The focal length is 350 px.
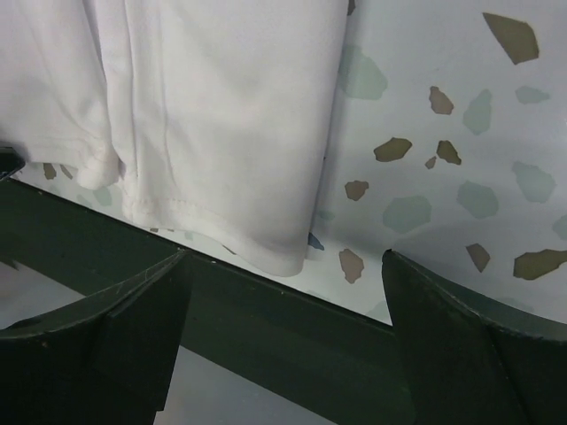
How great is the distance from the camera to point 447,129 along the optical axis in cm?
11.5

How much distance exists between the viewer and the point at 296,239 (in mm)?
172

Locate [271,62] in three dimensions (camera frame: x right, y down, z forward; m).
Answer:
(-0.007, -0.058, 0.129)

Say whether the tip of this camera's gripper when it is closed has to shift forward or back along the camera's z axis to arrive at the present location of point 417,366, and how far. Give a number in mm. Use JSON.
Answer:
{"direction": "back", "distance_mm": 39}

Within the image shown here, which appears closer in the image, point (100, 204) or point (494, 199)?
point (494, 199)

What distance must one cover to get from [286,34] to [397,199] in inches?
2.89

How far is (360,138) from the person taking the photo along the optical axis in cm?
13.0

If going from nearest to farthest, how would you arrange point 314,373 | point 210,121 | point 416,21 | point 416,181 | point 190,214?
point 416,21 → point 416,181 → point 210,121 → point 190,214 → point 314,373

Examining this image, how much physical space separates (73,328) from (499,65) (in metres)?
0.127

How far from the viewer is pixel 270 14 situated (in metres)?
0.119

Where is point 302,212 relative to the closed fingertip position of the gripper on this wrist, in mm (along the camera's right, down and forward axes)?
(7, -20, 12)

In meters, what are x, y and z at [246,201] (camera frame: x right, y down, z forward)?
(-0.022, -0.008, 0.173)

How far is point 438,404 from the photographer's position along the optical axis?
0.095 metres

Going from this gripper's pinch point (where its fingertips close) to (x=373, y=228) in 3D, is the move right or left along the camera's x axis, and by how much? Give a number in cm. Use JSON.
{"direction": "right", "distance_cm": 3.7}

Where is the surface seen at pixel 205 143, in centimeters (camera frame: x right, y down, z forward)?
(-4.1, -3.5, 16.5)

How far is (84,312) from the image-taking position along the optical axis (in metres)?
0.082

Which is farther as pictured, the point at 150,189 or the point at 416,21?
the point at 150,189

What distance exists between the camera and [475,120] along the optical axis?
0.361 ft

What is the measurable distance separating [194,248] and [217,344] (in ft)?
0.290

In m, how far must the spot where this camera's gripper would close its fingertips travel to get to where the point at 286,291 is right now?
0.052

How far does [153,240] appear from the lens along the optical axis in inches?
8.86

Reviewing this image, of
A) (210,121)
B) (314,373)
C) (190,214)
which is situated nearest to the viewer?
(210,121)

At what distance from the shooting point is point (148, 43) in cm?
14.8

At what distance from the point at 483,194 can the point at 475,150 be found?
0.055ft

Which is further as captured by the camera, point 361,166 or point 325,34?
point 361,166

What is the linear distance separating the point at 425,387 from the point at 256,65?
0.124 meters

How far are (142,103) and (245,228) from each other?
3.15 inches
